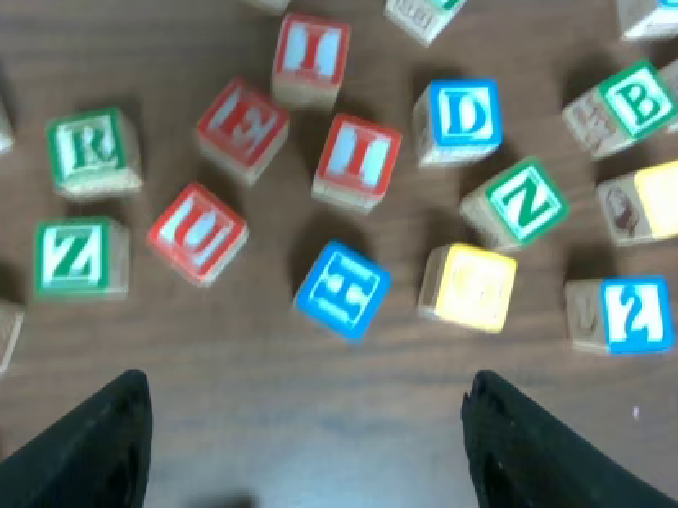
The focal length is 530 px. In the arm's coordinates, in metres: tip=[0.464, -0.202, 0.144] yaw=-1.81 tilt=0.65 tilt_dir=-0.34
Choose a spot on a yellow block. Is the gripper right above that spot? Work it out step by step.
Yellow block: pixel (670, 185)
Where the gripper would land: (276, 349)
Error right in the picture ≈ 0.171 m
Error up in the picture ≈ 0.073 m
Picture right, in the arm's axes = (cos(yaw), sin(yaw)) = (cos(-1.81), sin(-1.81)) = (-0.237, -0.972)
Picture up, in the arm's axes = (-sin(yaw), cos(yaw)) = (0.972, -0.237)
Move = error right × picture right + error up × picture up = 0.171 × (-0.237, -0.972) + 0.073 × (0.972, -0.237) = (0.030, -0.184) m
Target = tip + move = (0.464, -0.202) + (0.030, -0.184) = (0.494, -0.386) m
Length of the move = √(0.030² + (-0.184)²) = 0.186 m
Lined up (within 0.02 m)? 0.186 ≥ 0.02, so no
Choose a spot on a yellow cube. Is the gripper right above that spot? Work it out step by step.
Yellow cube: pixel (470, 276)
Where the gripper would land: (276, 349)
Error right in the picture ≈ 0.079 m
Error up in the picture ≈ 0.032 m
Picture right, in the arm's axes = (cos(yaw), sin(yaw)) = (cos(-1.81), sin(-1.81)) = (-0.237, -0.972)
Picture up, in the arm's axes = (-sin(yaw), cos(yaw)) = (0.972, -0.237)
Move = error right × picture right + error up × picture up = 0.079 × (-0.237, -0.972) + 0.032 × (0.972, -0.237) = (0.012, -0.084) m
Target = tip + move = (0.464, -0.202) + (0.012, -0.084) = (0.476, -0.286) m
Length of the move = √(0.012² + (-0.084)²) = 0.085 m
Lined up (within 0.02 m)? 0.085 ≥ 0.02, so no
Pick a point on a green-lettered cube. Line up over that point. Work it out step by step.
Green-lettered cube: pixel (81, 244)
Where the gripper would land: (276, 349)
Error right in the picture ≈ -0.079 m
Error up in the picture ≈ 0.041 m
Picture right, in the arm's axes = (cos(yaw), sin(yaw)) = (cos(-1.81), sin(-1.81)) = (-0.237, -0.972)
Picture up, in the arm's axes = (-sin(yaw), cos(yaw)) = (0.972, -0.237)
Move = error right × picture right + error up × picture up = -0.079 × (-0.237, -0.972) + 0.041 × (0.972, -0.237) = (0.059, 0.067) m
Target = tip + move = (0.464, -0.202) + (0.059, 0.067) = (0.523, -0.135) m
Length of the move = √(0.059² + 0.067²) = 0.089 m
Lined up before moving (within 0.02 m)? 0.089 ≥ 0.02, so no
